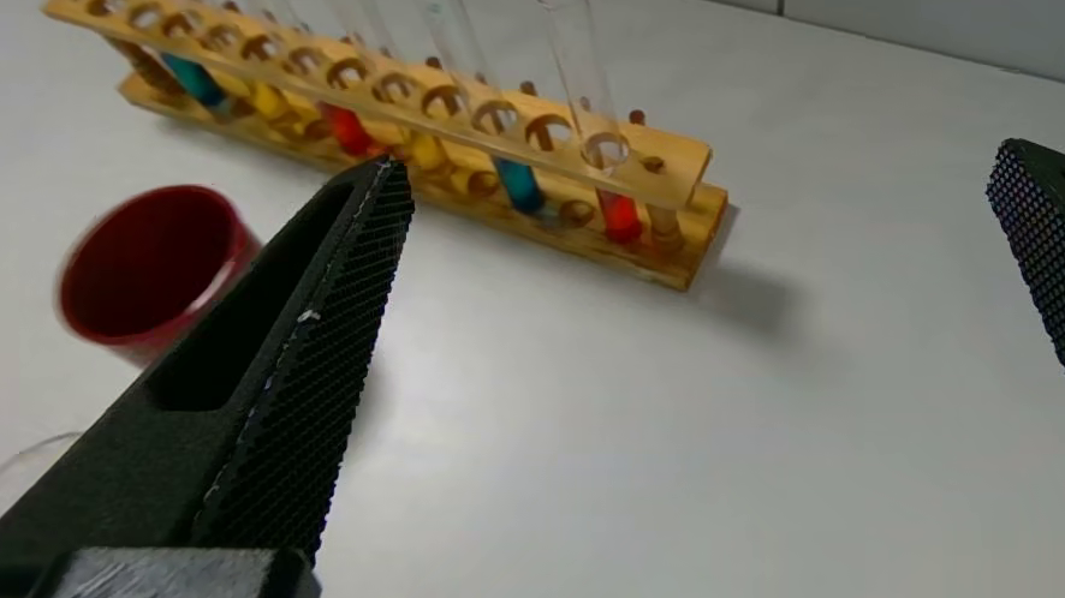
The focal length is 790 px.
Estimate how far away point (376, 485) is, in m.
0.37
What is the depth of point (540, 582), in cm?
34.3
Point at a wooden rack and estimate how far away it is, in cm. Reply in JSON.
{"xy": [257, 54], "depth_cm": 42.9}
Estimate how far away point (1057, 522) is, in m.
0.34
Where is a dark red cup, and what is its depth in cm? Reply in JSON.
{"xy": [161, 256], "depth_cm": 38.8}
